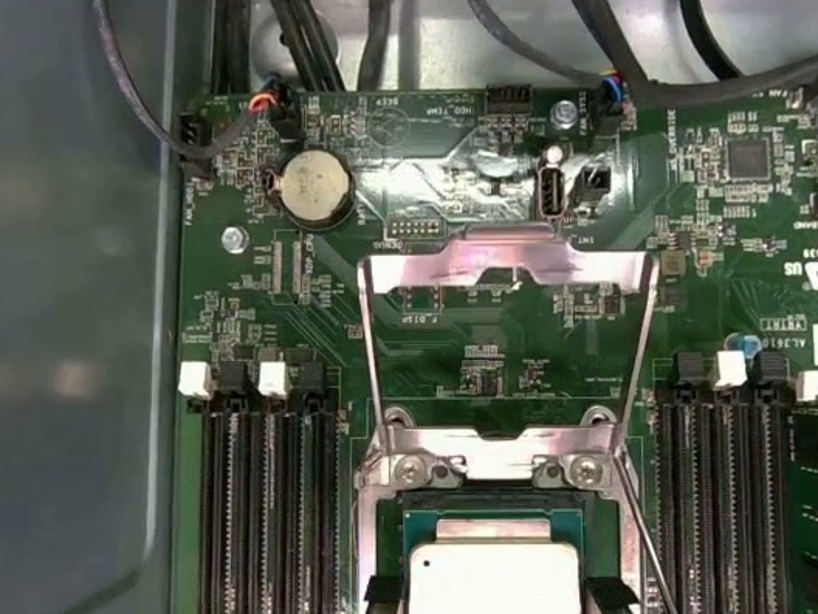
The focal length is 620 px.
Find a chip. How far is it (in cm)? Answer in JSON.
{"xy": [747, 152], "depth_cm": 17.3}
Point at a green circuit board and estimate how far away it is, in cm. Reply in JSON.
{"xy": [733, 191], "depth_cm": 17.2}
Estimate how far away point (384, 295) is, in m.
0.175
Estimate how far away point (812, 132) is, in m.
0.173
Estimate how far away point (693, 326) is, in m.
0.170
